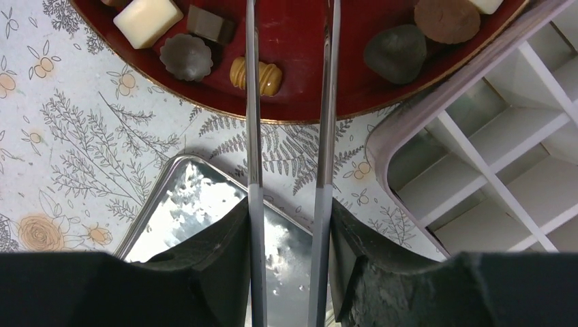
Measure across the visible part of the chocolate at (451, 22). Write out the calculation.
Actual span ≈ 3.5 cm
Edge pixels: (415, 22), (480, 22)
Span in the image = 480 - 415 = 65 px
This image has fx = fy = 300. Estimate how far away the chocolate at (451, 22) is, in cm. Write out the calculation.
Distance from the camera = focal length * actual span / span in the image = 300 * 3.5 / 65 = 16.2 cm
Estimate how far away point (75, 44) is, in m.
0.202
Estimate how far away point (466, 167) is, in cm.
16.5
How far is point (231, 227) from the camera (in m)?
0.100
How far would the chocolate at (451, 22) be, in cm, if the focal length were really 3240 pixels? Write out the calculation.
Distance from the camera = focal length * actual span / span in the image = 3240 * 3.5 / 65 = 174.5 cm
